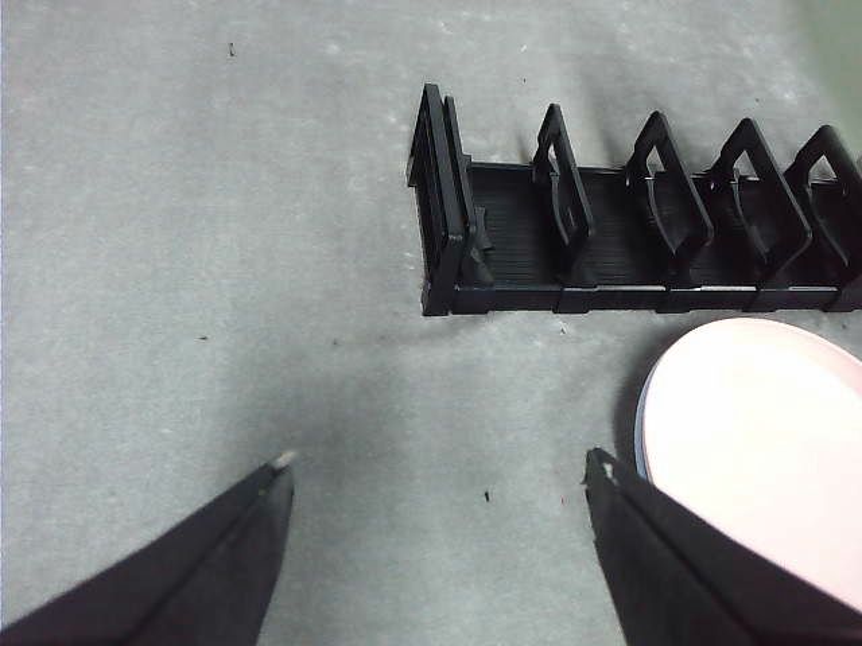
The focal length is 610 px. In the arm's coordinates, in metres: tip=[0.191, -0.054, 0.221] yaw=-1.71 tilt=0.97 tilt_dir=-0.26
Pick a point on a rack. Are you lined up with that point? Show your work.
Rack: at (555, 234)
Spot straight below the gripper: (369, 627)
Error right in the picture ≈ 0.108 m
Error up in the picture ≈ 0.237 m
Picture right, in the arm's axes = (cos(yaw), sin(yaw)) = (cos(-1.71), sin(-1.71)) = (-0.139, -0.990)
Picture up, in the arm's axes = (-sin(yaw), cos(yaw)) = (0.990, -0.139)
Move = error right × picture right + error up × picture up = 0.108 × (-0.139, -0.990) + 0.237 × (0.990, -0.139) = (0.220, -0.140) m
Target = tip + move = (0.191, -0.054) + (0.220, -0.140) = (0.411, -0.194) m
Distance to move = √(0.220² + (-0.140)²) = 0.261 m
Lined up (within 0.02 m)? 0.261 ≥ 0.02, so no
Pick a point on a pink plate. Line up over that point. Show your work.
Pink plate: at (752, 411)
Spot straight below the gripper: (369, 627)
Error right in the picture ≈ 0.232 m
Error up in the picture ≈ 0.127 m
Picture right, in the arm's axes = (cos(yaw), sin(yaw)) = (cos(-1.71), sin(-1.71)) = (-0.139, -0.990)
Picture up, in the arm's axes = (-sin(yaw), cos(yaw)) = (0.990, -0.139)
Move = error right × picture right + error up × picture up = 0.232 × (-0.139, -0.990) + 0.127 × (0.990, -0.139) = (0.093, -0.247) m
Target = tip + move = (0.191, -0.054) + (0.093, -0.247) = (0.284, -0.301) m
Distance to move = √(0.093² + (-0.247)²) = 0.264 m
Lined up before moving (within 0.02 m)? 0.264 ≥ 0.02, so no
